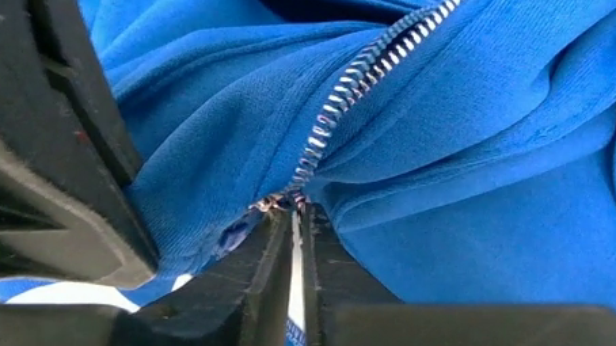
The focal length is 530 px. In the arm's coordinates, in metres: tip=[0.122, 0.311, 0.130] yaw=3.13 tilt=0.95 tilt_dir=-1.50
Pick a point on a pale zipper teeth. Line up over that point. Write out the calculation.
Pale zipper teeth: at (403, 37)
Spot straight below the gripper: (296, 216)
Gap right in the picture ≈ 0.029 m
Gap up in the picture ≈ 0.044 m
Picture right, in the arm's axes = (cos(yaw), sin(yaw)) = (cos(3.13), sin(3.13)) = (-1.000, 0.012)
Picture up, in the arm's axes = (-sin(yaw), cos(yaw)) = (-0.012, -1.000)
Move = gap right × picture right + gap up × picture up = 0.029 × (-1.000, 0.012) + 0.044 × (-0.012, -1.000) = (-0.030, -0.044) m
Target = tip + move = (0.122, 0.311) + (-0.030, -0.044) = (0.092, 0.267) m
Length of the move = √((-0.030)² + (-0.044)²) = 0.053 m
Already lined up (within 0.02 m)? 0.053 ≥ 0.02, so no
